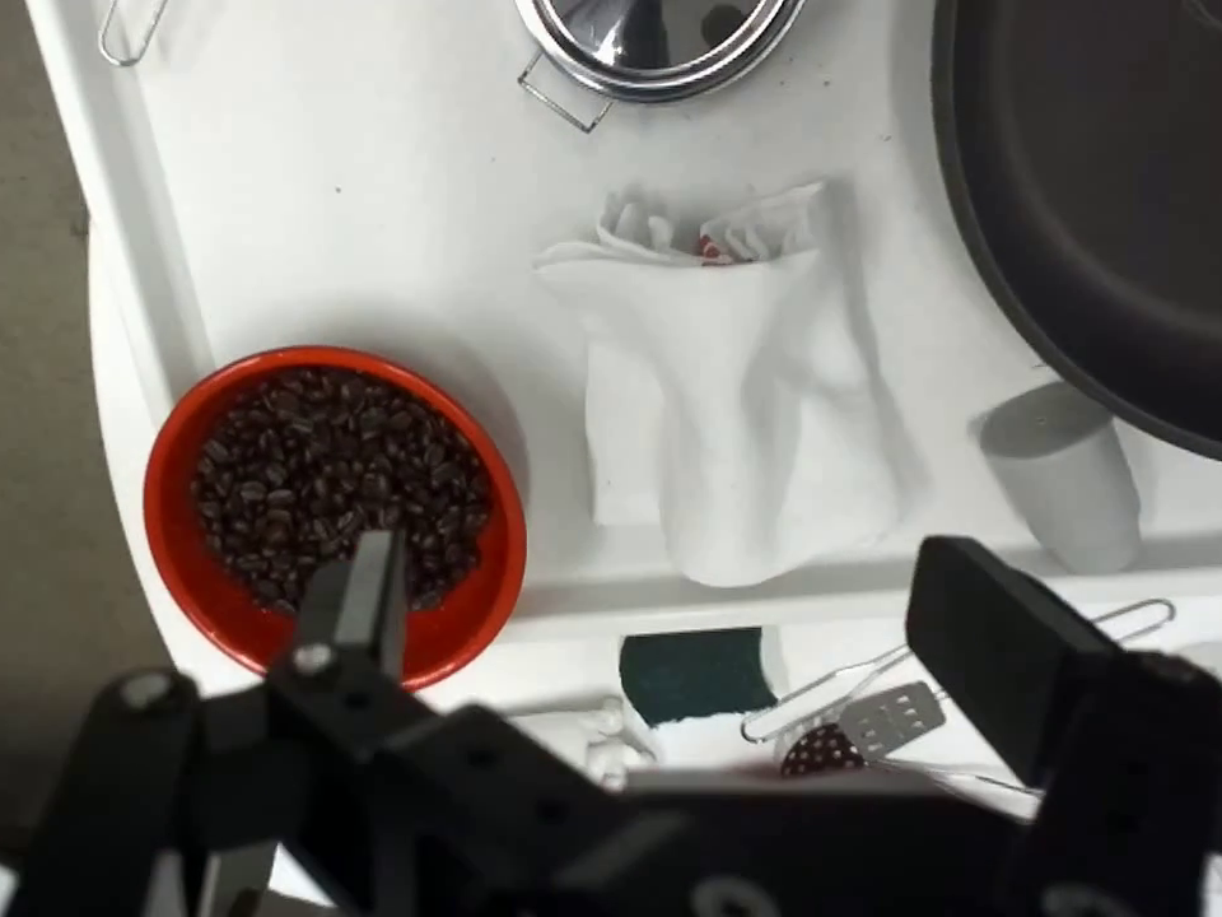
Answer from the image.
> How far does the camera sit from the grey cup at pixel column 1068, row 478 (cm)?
Looks like 35 centimetres.
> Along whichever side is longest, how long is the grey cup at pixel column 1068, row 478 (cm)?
I'd say 8 centimetres.
